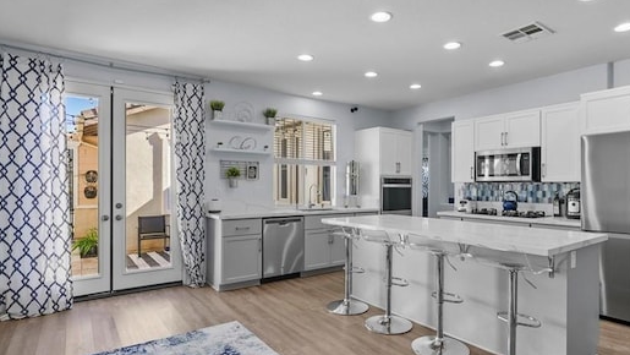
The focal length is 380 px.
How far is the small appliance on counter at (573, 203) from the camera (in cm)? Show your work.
Edge pixels: (573, 188), (573, 218)
True size ≈ 35.0 cm
Apparent size = 218 − 188 = 30 px
Distance from the camera = focal length × true size / apparent size = 380 × 35.0 / 30 = 443.3 cm
